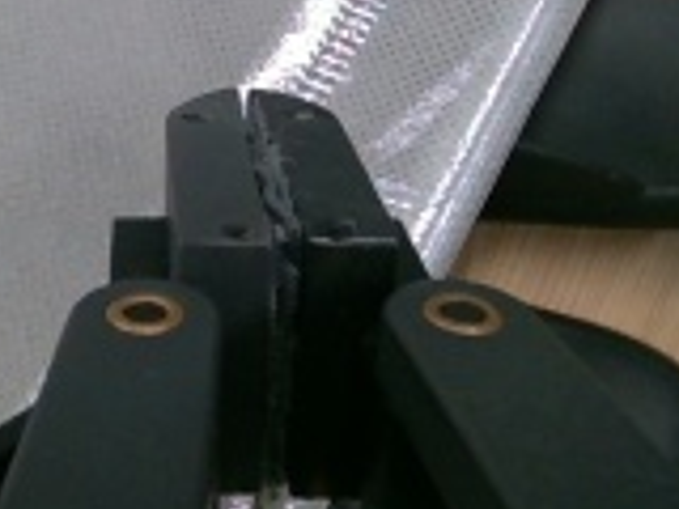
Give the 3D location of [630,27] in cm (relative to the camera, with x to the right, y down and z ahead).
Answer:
(9.4, -7.6, 32.2)

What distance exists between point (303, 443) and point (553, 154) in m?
0.223

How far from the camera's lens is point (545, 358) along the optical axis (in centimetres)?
7.5

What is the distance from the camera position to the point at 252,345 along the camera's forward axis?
0.277 ft

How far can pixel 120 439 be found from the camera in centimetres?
6.2

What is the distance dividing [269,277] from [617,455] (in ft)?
0.103

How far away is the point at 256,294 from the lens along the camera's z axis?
8.3cm

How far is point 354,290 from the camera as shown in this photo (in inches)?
3.40

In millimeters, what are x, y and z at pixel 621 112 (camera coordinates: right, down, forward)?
(86, -46, 309)

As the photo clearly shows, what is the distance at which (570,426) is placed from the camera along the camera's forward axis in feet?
0.223

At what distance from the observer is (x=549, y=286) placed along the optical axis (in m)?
0.335

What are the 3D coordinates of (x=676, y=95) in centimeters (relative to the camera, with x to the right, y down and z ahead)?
(10.4, -5.2, 31.4)

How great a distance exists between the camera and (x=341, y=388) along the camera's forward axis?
0.295ft

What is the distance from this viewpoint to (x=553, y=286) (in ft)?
1.099
